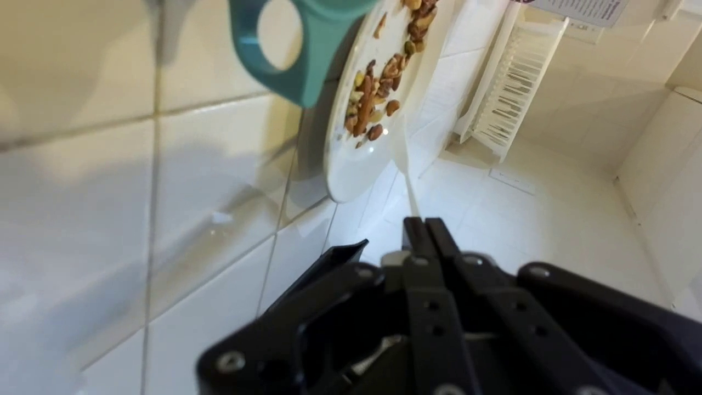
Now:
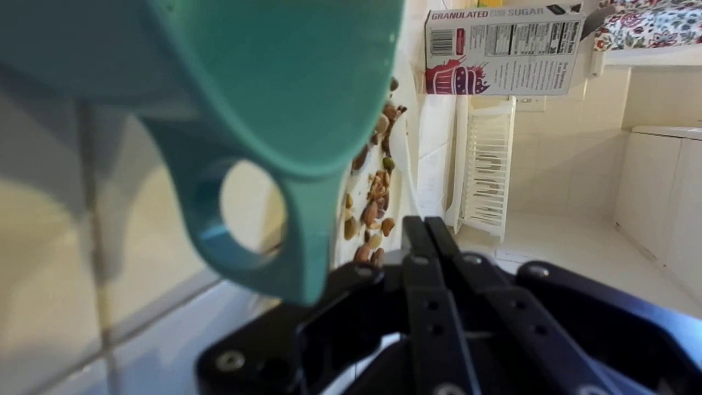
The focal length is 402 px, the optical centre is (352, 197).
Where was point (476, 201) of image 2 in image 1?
[492, 118]
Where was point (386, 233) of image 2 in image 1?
[389, 114]
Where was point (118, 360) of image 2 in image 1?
[163, 131]
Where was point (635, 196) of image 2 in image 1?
[645, 155]
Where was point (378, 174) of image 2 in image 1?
[396, 56]
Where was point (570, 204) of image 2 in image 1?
[581, 147]
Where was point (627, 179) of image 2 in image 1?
[646, 137]
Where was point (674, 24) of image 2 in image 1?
out of view
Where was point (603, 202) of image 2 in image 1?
[613, 153]
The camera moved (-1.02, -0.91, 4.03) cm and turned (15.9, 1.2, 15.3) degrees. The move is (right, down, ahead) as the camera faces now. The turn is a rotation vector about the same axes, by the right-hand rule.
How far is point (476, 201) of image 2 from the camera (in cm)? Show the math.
Same point in image 1: (492, 118)
Lens distortion: small
Corrected for the turn = (492, 118) rotated by (-15.9, -1.2, -15.3) degrees = (469, 198)
Disparity in x = 469 - 476 = -7 px, too small to triangulate
Estimated depth ≈ 112.3 cm
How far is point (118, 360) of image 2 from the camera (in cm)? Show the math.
Same point in image 1: (163, 131)
Lens distortion: small
Corrected for the turn = (163, 131) rotated by (-15.9, -1.2, -15.3) degrees = (155, 297)
Disparity in y = 297 - 360 = -63 px
Pixels from centre = 297 - 197 = 100 px
Depth = (focal length * move down - pixels from centre * move ahead) / disparity = (402 * (-0.91) - 100 * 4.03) / (-63) = (-365.82 - 403) / (-63) = -768.82 / (-63) = 12.2 cm
